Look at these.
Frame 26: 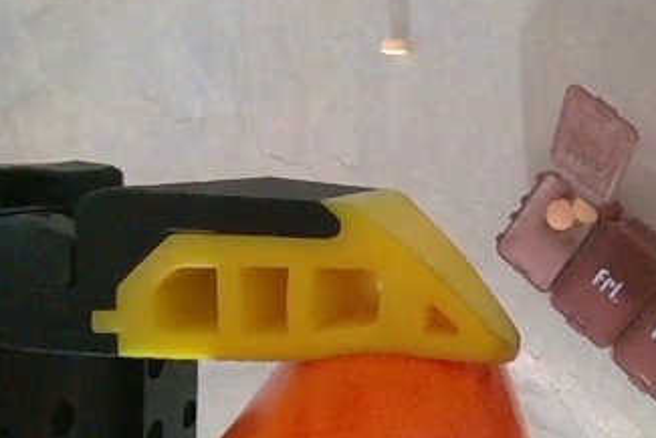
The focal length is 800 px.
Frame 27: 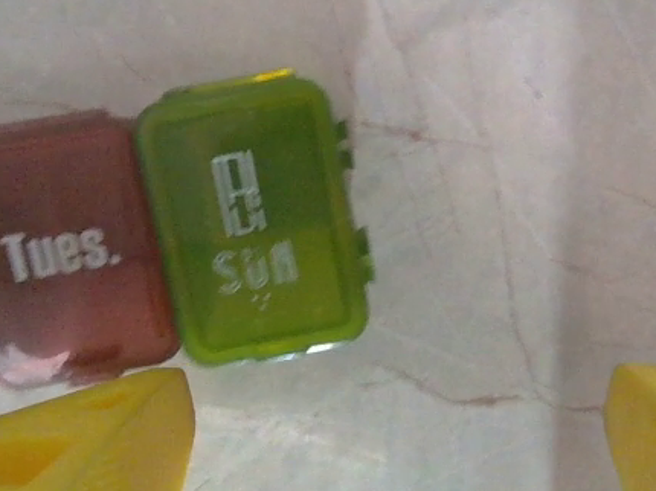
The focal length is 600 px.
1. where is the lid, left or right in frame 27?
left
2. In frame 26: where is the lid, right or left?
right
